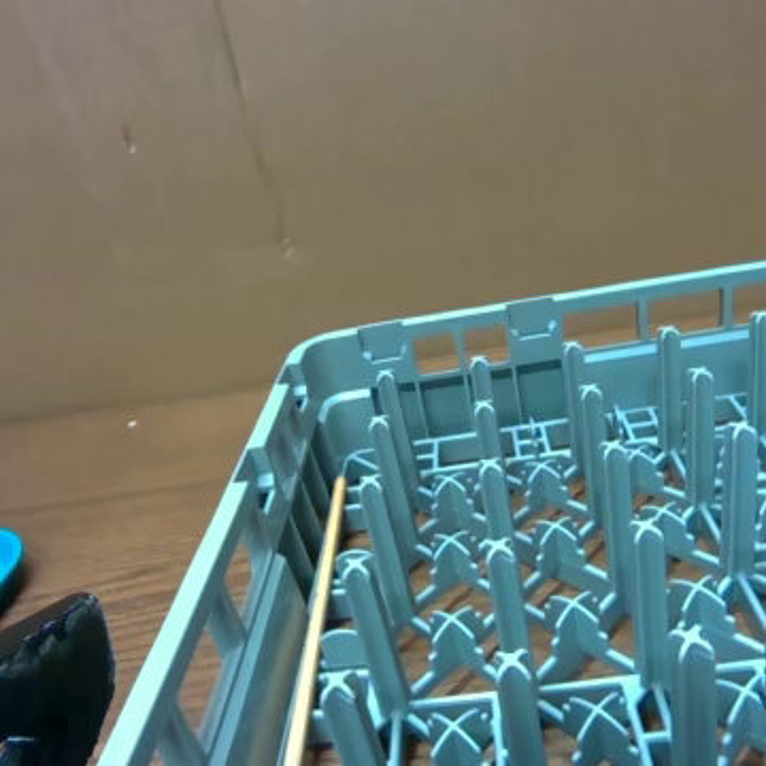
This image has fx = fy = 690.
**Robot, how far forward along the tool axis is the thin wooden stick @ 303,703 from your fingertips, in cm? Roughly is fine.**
about 13 cm

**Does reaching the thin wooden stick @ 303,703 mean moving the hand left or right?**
left

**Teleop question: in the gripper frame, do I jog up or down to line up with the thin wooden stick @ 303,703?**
down

